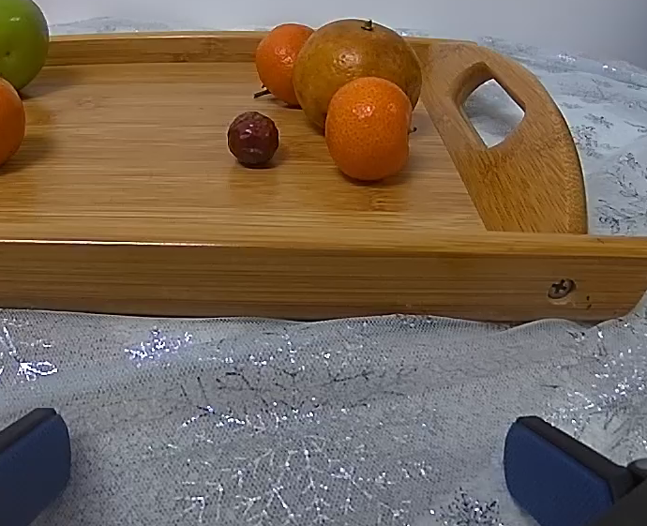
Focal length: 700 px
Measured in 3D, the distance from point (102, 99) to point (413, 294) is 21.8 centimeters.
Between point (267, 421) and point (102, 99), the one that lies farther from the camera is point (102, 99).
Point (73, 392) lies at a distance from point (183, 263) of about 4.4 centimeters.
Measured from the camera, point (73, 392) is 16.3 centimeters away.
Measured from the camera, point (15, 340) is 17.6 centimeters away.
